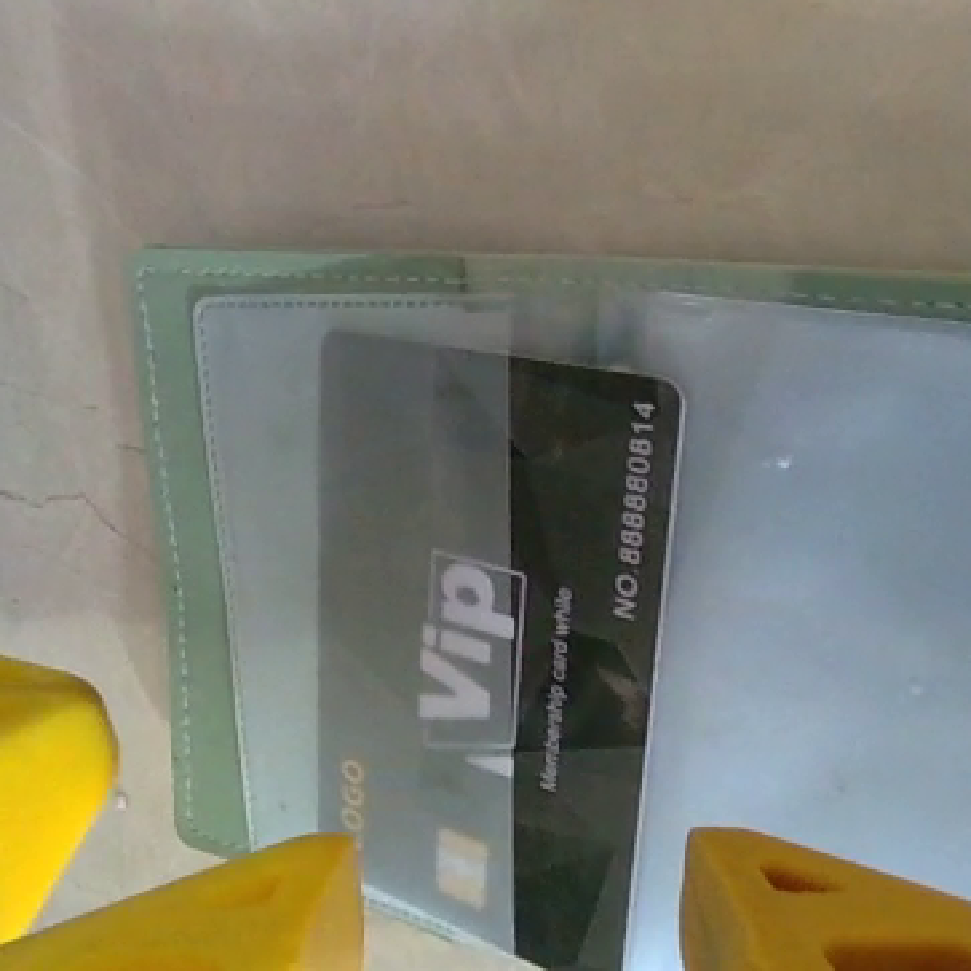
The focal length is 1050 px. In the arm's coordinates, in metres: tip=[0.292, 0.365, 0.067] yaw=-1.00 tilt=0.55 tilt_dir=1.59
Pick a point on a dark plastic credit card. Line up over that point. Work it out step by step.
Dark plastic credit card: at (514, 651)
Going straight down, the gripper lands at: (677, 720)
Offset right in the image ≈ -0.023 m
Offset up in the image ≈ 0.005 m
Image right, in the arm's axes = (cos(yaw), sin(yaw)) = (cos(-1.00), sin(-1.00)) = (0.540, -0.841)
Image up, in the arm's axes = (-sin(yaw), cos(yaw)) = (0.841, 0.540)
Move = offset right × image right + offset up × image up = -0.023 × (0.540, -0.841) + 0.005 × (0.841, 0.540) = (-0.008, 0.022) m
Target = tip + move = (0.292, 0.365) + (-0.008, 0.022) = (0.284, 0.387) m
Length of the move = √((-0.008)² + 0.022²) = 0.023 m
Already lined up (within 0.02 m)? 0.023 ≥ 0.02, so no
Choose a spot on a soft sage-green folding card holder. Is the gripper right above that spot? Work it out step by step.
Soft sage-green folding card holder: at (916, 624)
Going straight down, the gripper lands at: (677, 720)
Offset right in the image ≈ 0.027 m
Offset up in the image ≈ 0.016 m
Image right, in the arm's axes = (cos(yaw), sin(yaw)) = (cos(-1.00), sin(-1.00)) = (0.540, -0.841)
Image up, in the arm's axes = (-sin(yaw), cos(yaw)) = (0.841, 0.540)
Move = offset right × image right + offset up × image up = 0.027 × (0.540, -0.841) + 0.016 × (0.841, 0.540) = (0.028, -0.014) m
Target = tip + move = (0.292, 0.365) + (0.028, -0.014) = (0.320, 0.351) m
Length of the move = √(0.028² + (-0.014)²) = 0.031 m
Lined up (within 0.02 m)? 0.031 ≥ 0.02, so no
